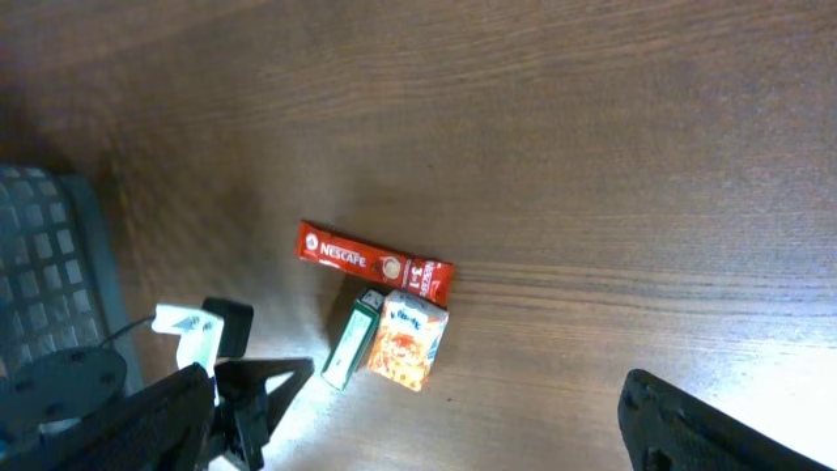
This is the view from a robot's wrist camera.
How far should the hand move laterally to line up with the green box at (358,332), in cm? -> 5.0cm left.
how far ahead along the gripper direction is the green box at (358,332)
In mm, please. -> ~225mm.
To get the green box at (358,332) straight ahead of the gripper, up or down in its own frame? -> Down.
